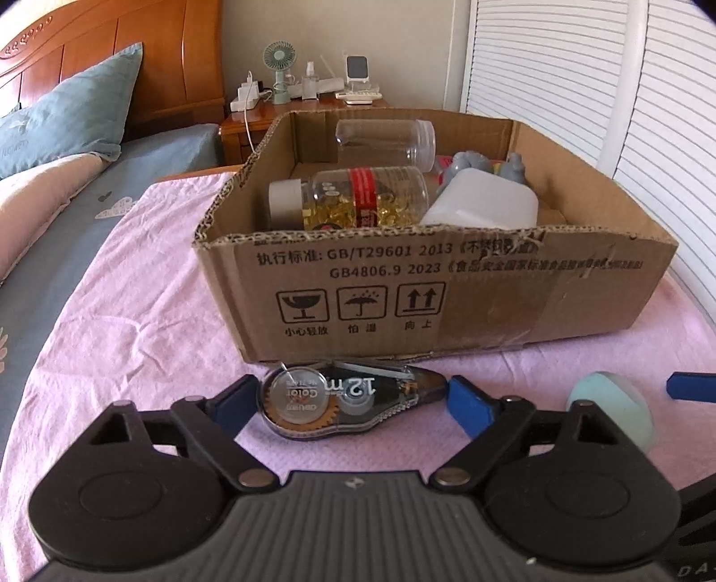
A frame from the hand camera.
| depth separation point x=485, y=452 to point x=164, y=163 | 541 millimetres. |
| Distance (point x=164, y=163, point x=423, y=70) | 948 millimetres. |
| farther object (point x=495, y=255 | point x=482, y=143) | Point x=482, y=143. |
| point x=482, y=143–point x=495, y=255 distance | 263 millimetres. |
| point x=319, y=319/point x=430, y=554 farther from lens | Point x=319, y=319. |
